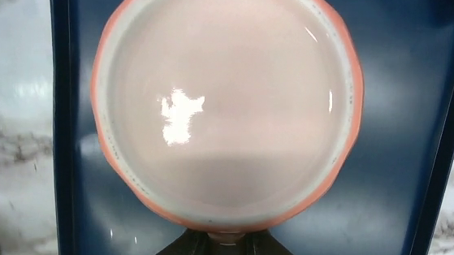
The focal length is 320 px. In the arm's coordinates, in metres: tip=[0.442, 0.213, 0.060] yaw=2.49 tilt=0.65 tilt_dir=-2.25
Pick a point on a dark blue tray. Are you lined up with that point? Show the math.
Dark blue tray: pixel (418, 42)
Going straight down, the gripper lands at: (230, 216)
Offset right in the picture ~ 0.102 m
Offset up in the picture ~ 0.083 m
Picture right, in the arm's axes = (cos(yaw), sin(yaw)) = (cos(2.49), sin(2.49)) = (-0.795, 0.606)
Picture up, in the arm's axes = (-sin(yaw), cos(yaw)) = (-0.606, -0.795)
Move = offset right * picture right + offset up * picture up = 0.102 * (-0.795, 0.606) + 0.083 * (-0.606, -0.795) = (-0.131, -0.004) m
Goal = tip + move = (0.442, 0.213) + (-0.131, -0.004) = (0.311, 0.209) m
Distance to move = sqrt((-0.131)**2 + (-0.004)**2) = 0.131 m
Lined up (within 0.02 m)? 0.131 >= 0.02, so no
